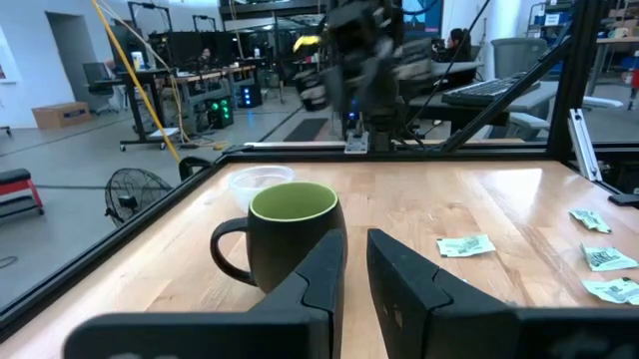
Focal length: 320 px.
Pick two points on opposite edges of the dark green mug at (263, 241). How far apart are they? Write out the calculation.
True span ≈ 13.6 cm
Opposite edges: (223, 271), (334, 192)
Span in pixels = √((334 - 223)² + (271 - 192)²) = 136 px
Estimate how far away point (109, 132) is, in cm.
515.9
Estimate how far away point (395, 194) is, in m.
0.550
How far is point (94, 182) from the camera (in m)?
3.176
